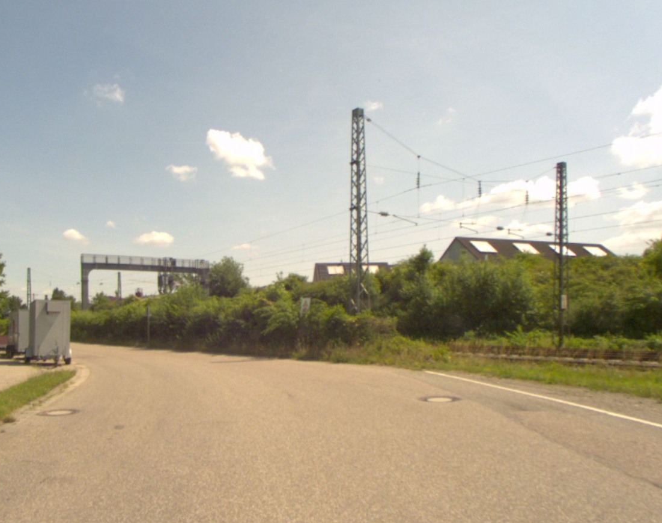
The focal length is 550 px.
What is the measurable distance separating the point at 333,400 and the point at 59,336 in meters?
13.9

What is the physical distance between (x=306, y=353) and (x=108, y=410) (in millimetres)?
12471

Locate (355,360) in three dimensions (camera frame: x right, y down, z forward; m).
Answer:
(0.69, 3.55, 19.65)

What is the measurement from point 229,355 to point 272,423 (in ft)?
57.5

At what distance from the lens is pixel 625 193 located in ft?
97.0

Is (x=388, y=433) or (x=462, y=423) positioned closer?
(x=388, y=433)

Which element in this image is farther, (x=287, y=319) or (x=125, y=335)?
(x=125, y=335)

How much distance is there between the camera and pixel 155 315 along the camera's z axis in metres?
34.0

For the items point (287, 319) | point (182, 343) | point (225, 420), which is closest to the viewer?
point (225, 420)

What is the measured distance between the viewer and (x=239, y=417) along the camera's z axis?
30.8 feet

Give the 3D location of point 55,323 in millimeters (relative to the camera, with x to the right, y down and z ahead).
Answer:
(-11043, 2413, 20015)

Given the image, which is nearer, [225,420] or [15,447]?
[15,447]

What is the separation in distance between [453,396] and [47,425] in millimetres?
8161

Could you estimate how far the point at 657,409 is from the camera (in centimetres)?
1060

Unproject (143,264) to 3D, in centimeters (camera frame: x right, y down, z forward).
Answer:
(-2242, 22, 6178)

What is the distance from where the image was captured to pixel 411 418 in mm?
9294

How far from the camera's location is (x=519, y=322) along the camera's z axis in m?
41.8

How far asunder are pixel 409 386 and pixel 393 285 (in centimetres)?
4260

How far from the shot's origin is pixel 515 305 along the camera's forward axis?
4196cm

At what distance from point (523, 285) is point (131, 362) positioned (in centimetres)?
2865

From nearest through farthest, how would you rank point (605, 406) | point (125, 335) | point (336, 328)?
point (605, 406), point (336, 328), point (125, 335)

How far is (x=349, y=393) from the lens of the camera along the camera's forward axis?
1233 cm

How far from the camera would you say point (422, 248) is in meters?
52.4
